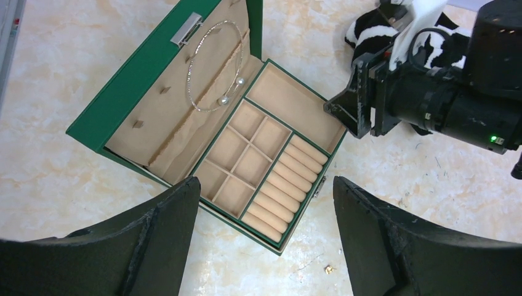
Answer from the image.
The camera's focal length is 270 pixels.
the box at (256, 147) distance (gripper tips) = 9 inches
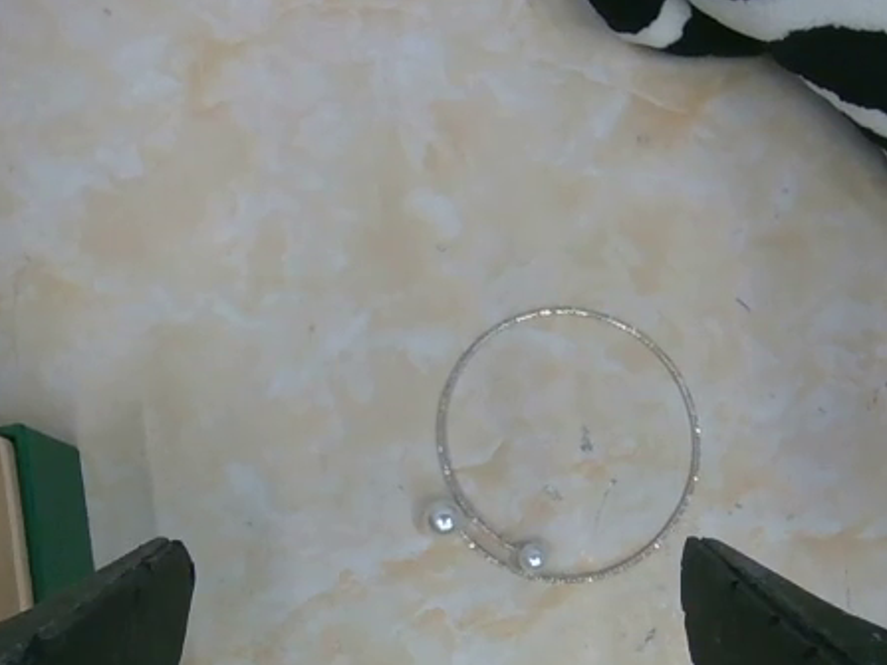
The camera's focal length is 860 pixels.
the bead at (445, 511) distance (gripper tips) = 7 inches
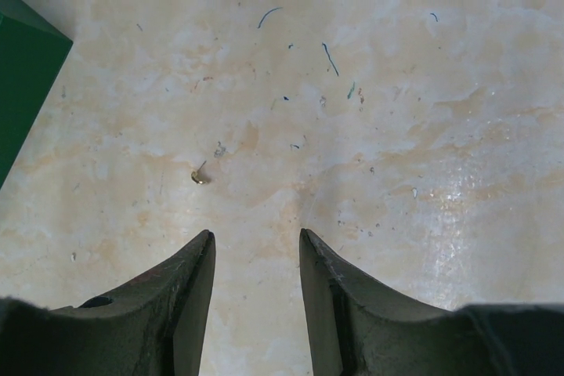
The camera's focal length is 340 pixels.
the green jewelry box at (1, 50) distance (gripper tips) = 9 inches
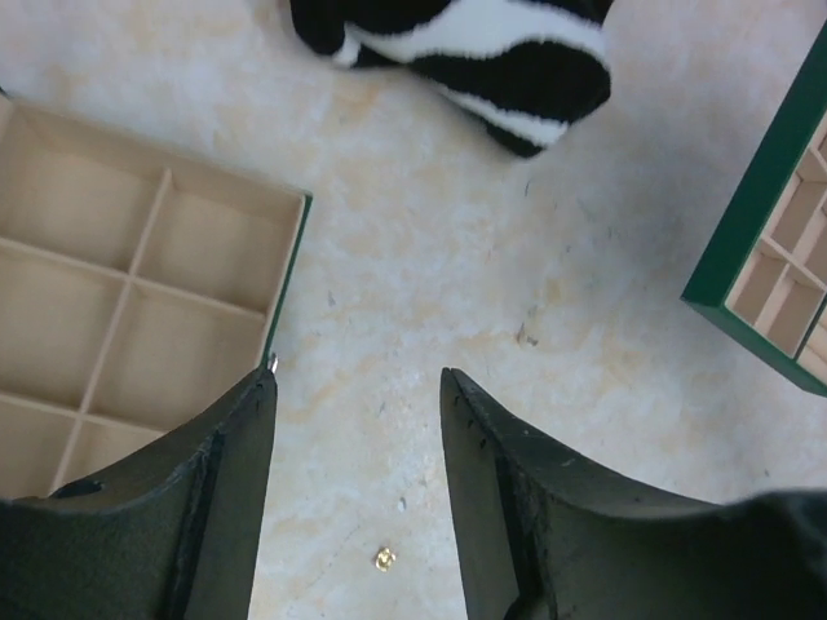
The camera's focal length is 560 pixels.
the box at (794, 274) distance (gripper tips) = 12 inches
